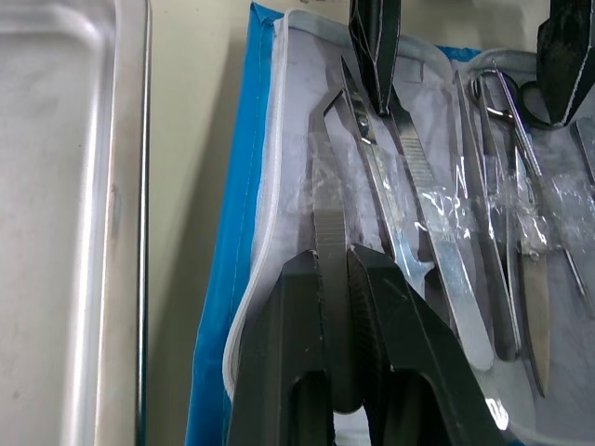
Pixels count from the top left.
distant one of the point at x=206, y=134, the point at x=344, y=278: the point at x=206, y=134
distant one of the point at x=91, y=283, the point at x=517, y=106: the point at x=517, y=106
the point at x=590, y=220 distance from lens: 14.0 centimetres
